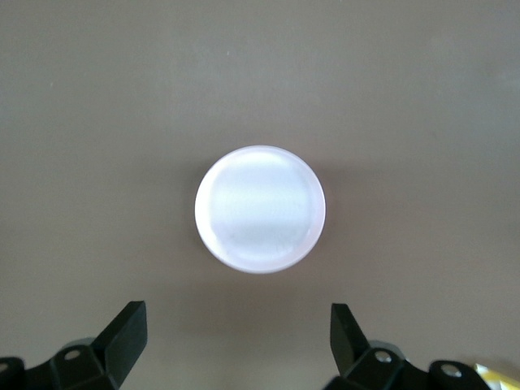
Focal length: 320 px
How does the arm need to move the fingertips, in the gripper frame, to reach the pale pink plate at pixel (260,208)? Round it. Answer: Right 1cm, then up 1cm, then forward 30cm
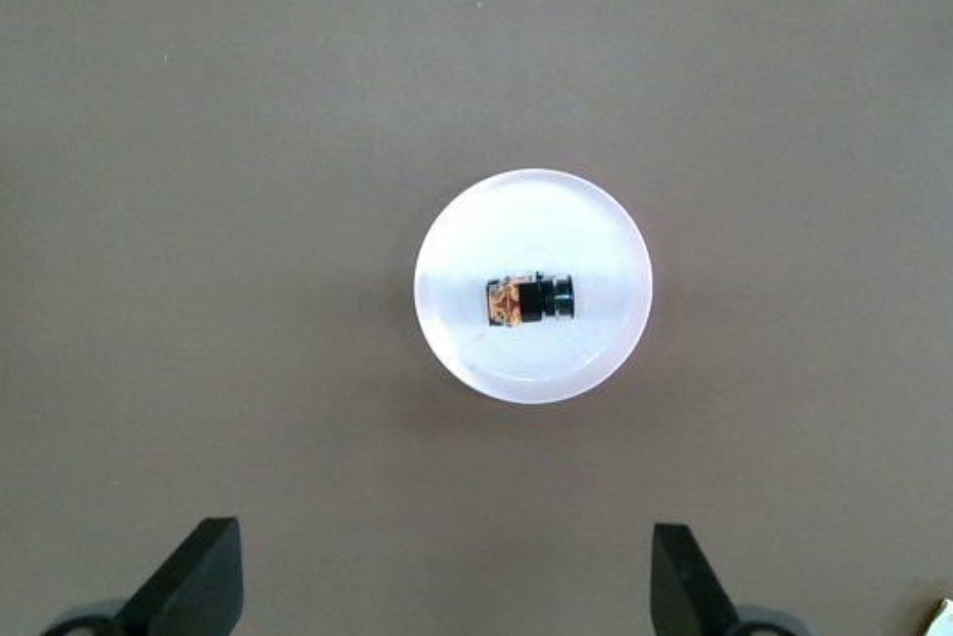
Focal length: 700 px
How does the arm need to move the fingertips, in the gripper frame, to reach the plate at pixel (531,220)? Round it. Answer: Right 4cm, then up 7cm, then forward 40cm
